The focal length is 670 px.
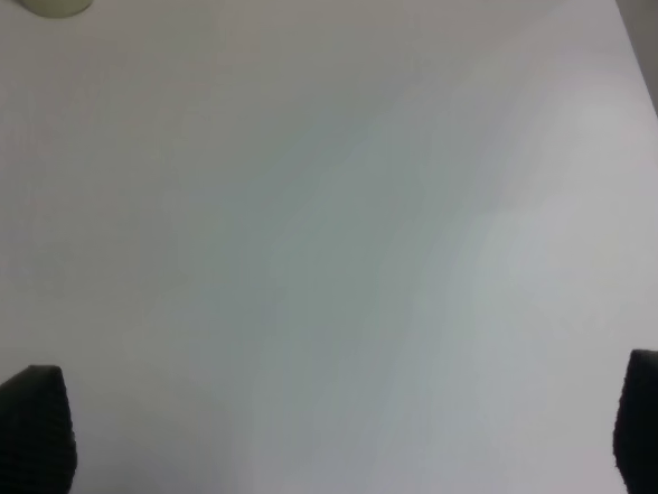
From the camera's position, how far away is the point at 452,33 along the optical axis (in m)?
0.549

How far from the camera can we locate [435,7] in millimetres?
568

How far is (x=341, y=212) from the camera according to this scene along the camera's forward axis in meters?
0.422

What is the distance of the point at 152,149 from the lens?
0.437 metres

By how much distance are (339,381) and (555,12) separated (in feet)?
1.316

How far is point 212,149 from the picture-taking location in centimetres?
44.3

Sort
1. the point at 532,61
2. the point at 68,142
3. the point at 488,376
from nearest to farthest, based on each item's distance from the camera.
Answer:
1. the point at 488,376
2. the point at 68,142
3. the point at 532,61

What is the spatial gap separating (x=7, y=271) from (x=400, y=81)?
298mm

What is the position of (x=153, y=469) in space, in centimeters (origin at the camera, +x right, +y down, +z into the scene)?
(-8.1, 10.3, 31.4)

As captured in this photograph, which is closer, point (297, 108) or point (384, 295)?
point (384, 295)

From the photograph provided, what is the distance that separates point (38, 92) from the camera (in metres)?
0.457

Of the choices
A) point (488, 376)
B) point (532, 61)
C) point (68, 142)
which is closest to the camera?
point (488, 376)

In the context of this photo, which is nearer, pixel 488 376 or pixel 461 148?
pixel 488 376

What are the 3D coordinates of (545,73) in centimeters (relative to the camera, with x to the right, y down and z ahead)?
(16.8, -13.4, 52.9)

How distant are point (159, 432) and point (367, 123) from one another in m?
0.254

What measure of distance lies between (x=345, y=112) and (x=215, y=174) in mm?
108

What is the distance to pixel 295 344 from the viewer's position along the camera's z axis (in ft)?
1.185

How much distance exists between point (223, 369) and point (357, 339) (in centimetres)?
7.4

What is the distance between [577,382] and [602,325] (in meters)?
0.043

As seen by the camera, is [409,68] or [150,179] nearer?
[150,179]

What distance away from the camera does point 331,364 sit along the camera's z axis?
0.356 m

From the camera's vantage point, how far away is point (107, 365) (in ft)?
1.127

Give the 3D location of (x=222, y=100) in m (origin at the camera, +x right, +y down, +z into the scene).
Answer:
(-0.074, -0.102, 0.472)
